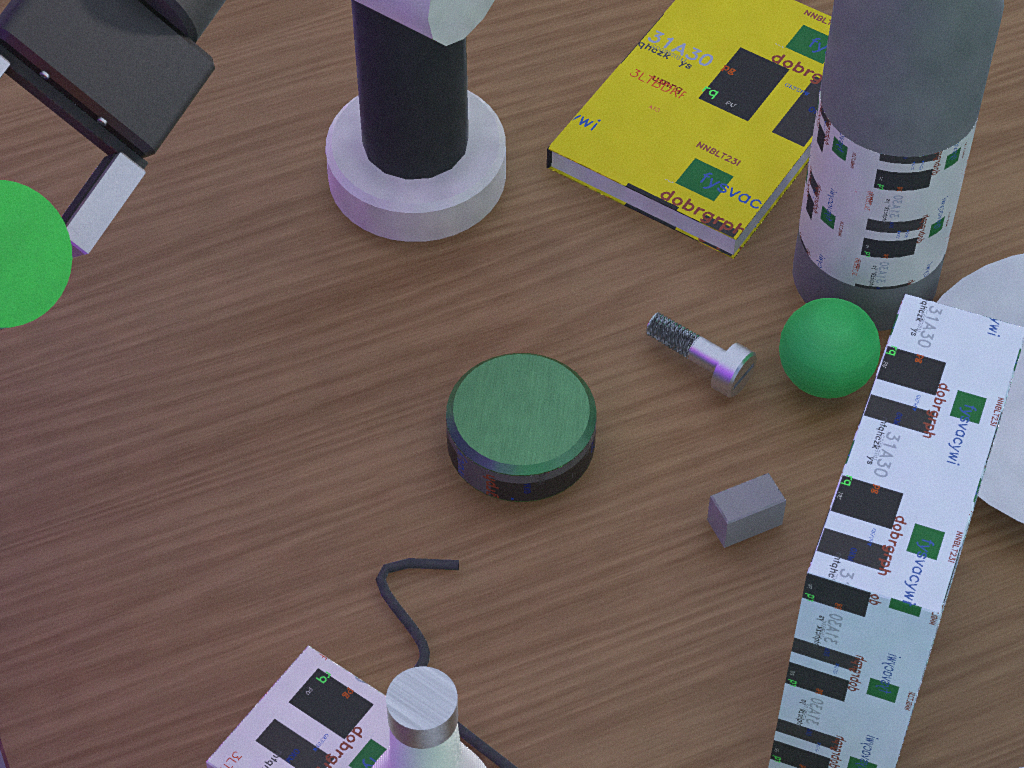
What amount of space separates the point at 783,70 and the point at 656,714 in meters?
0.463

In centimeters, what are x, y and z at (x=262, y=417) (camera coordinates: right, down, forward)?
(-14.5, 1.9, 132.8)

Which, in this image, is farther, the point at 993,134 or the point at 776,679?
the point at 993,134

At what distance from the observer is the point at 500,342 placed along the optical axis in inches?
53.55

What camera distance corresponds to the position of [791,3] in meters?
1.502

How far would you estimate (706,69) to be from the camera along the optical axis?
1466mm

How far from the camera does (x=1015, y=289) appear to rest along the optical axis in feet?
4.475

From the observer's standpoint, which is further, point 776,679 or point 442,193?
point 442,193

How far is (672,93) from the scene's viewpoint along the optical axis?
4.770ft

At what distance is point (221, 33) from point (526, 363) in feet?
1.184

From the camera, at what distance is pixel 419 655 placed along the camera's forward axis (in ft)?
4.038

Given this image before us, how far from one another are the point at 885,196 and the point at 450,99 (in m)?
0.263

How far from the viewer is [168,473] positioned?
1305mm

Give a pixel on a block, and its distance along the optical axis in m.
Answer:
(746, 510), 1.258 m

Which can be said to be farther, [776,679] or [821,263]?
[821,263]

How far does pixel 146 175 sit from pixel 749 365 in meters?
0.402

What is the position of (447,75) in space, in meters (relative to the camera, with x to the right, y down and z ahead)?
(-0.037, -0.179, 1.329)

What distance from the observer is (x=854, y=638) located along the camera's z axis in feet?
3.441
